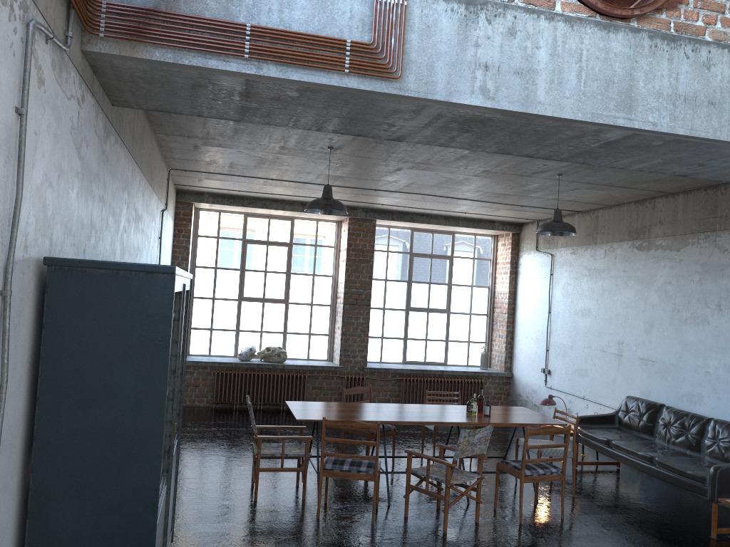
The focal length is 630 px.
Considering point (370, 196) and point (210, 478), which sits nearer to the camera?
point (210, 478)

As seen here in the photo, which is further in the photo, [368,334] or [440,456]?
[368,334]

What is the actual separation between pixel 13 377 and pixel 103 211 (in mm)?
2004

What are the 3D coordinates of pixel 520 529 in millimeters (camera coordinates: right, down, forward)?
(1533, 2534, 6252)

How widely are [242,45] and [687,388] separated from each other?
286 inches

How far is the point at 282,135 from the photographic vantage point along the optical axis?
22.6ft

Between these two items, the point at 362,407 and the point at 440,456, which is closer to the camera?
the point at 440,456

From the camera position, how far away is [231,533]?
5.69 metres

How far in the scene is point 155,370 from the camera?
2.92m

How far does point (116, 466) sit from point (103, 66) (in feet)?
7.28

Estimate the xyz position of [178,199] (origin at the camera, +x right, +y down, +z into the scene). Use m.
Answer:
(-3.37, -1.35, 11.42)

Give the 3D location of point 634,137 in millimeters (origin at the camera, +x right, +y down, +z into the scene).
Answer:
(1856, -942, 4361)

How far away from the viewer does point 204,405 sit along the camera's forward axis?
37.9ft

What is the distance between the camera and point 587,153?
4.90 meters

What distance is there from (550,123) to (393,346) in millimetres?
9403

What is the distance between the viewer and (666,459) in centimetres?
714

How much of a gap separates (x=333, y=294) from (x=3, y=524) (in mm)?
10284

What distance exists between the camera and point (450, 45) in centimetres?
385

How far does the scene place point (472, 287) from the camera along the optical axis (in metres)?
13.6

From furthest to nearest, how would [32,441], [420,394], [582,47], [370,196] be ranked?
[420,394]
[370,196]
[582,47]
[32,441]

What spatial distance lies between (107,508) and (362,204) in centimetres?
928

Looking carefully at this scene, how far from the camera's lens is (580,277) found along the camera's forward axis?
1074cm

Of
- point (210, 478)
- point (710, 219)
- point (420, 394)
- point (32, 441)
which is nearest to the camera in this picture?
point (32, 441)
